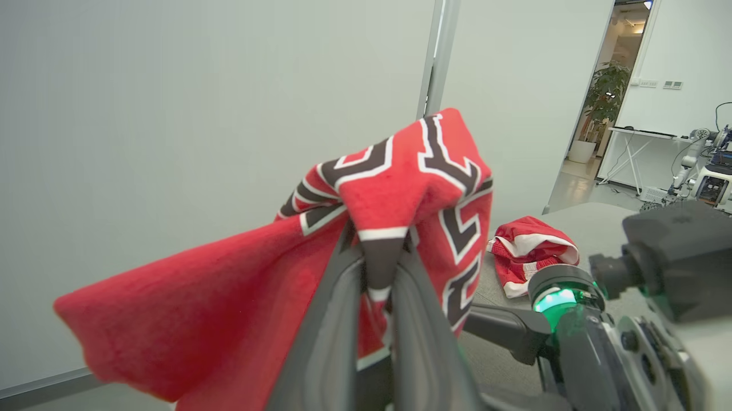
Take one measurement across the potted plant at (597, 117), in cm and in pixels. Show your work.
True size ~ 136.9 cm
Opposite edges: (583, 162), (616, 61)
Size in the image = sqrt((616 - 583)**2 + (162 - 61)**2) = 106 px
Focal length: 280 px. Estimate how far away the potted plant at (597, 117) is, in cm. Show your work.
Distance = focal length * true size / size in the image = 280 * 136.9 / 106 = 361.6 cm
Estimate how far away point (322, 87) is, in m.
0.585
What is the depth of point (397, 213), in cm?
7.5
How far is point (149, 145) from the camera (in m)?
0.452
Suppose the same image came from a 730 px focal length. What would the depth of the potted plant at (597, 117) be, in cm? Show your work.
Distance = focal length * true size / size in the image = 730 * 136.9 / 106 = 942.8 cm
